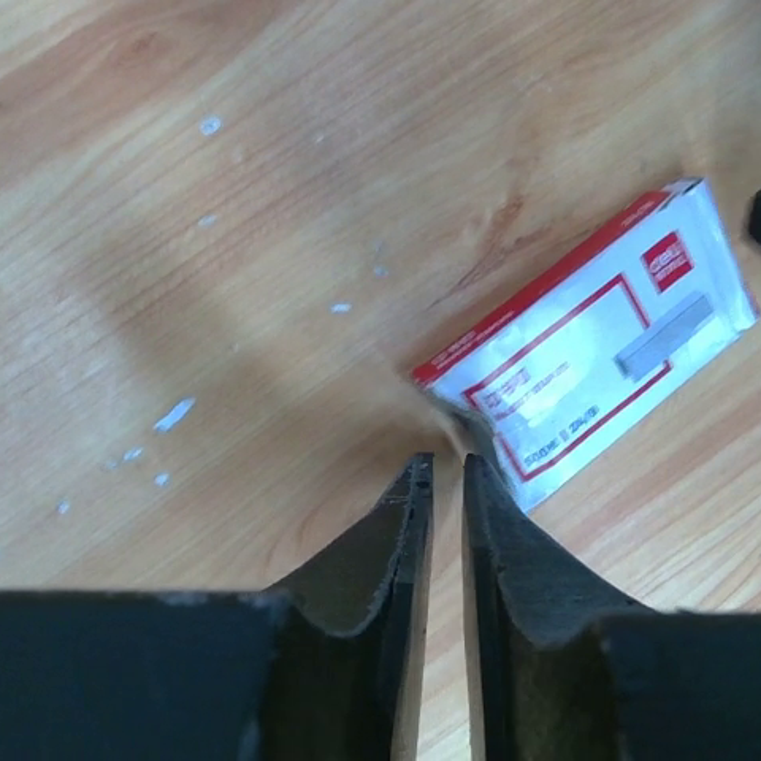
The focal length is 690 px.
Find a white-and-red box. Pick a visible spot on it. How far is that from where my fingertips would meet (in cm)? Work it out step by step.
Where the fingertips would meet: pixel (445, 467), depth ≈ 14.9 cm
White-and-red box: pixel (571, 360), depth ≈ 14.4 cm
Ahead = object depth − fingertip depth = 14.4 − 14.9 = -0.5 cm
Right of the fingertips ≈ 2.7 cm
Down from the fingertips ≈ -2.3 cm
Total distance = √(ahead² + right² + down²) = √((-0.5)² + 2.7² + (-2.3)²) = 3.6 cm
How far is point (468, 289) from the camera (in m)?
0.14
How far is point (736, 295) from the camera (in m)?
0.15
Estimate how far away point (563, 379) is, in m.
0.14
